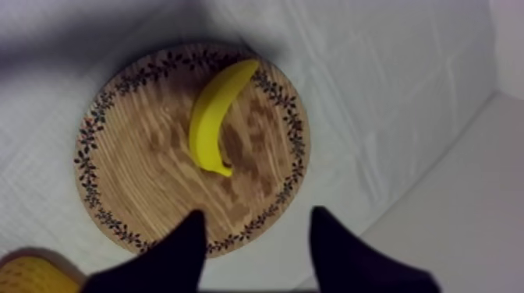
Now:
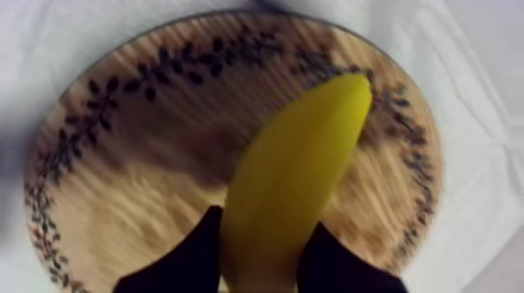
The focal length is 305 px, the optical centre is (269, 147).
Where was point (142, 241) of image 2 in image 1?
[147, 144]
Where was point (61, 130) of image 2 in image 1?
[143, 68]
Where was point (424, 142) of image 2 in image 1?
[301, 130]
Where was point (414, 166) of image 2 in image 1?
[293, 140]
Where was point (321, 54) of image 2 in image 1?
[263, 74]
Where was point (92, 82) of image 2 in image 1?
[170, 52]
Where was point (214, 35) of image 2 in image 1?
[226, 53]
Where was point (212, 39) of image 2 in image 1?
[225, 54]
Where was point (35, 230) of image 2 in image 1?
[88, 120]
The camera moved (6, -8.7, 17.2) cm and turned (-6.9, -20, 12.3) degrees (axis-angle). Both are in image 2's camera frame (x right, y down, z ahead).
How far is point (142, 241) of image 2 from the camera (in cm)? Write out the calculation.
Match in image 1: (147, 144)
Lens distortion: too large to triangulate
Depth ≈ 17.5 cm
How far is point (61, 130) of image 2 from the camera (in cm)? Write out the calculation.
Match in image 1: (143, 68)
Lens distortion: too large to triangulate
Depth ≈ 12.6 cm
